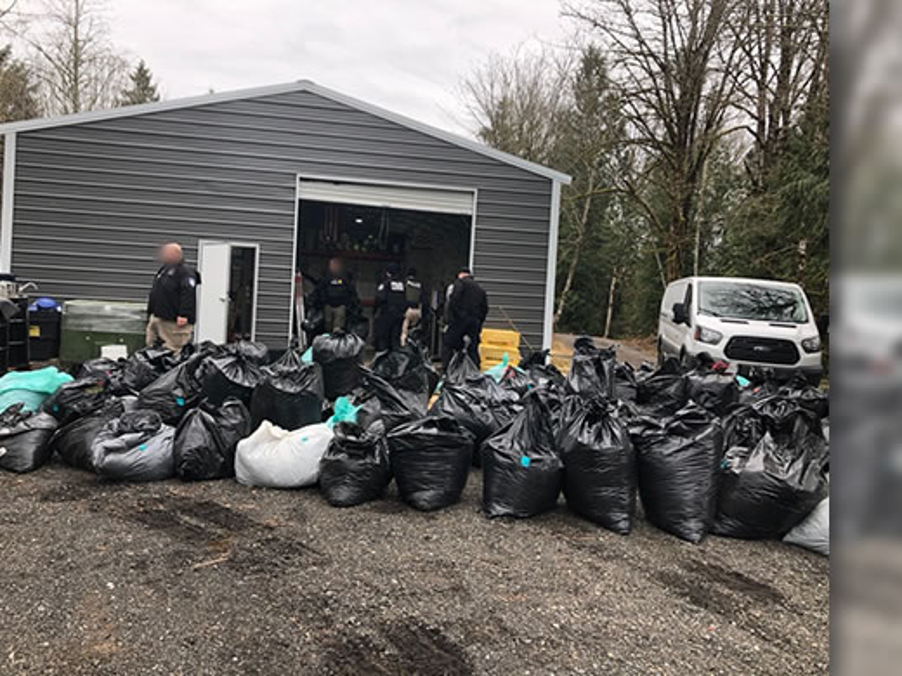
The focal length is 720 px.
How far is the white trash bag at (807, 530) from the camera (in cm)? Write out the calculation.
Edges: (827, 496), (827, 555)
Real span ≈ 32.8 cm
Span in pixels = 555 - 496 = 59 px
Depth = focal length × real span / span in pixels = 720 × 32.8 / 59 = 400.3 cm
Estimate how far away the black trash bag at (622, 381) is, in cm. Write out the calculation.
Edges: (623, 362), (624, 401)
Real span ≈ 35.0 cm
Span in pixels = √((624 - 623)² + (401 - 362)²) = 39 px
Depth = focal length × real span / span in pixels = 720 × 35.0 / 39 = 646.2 cm
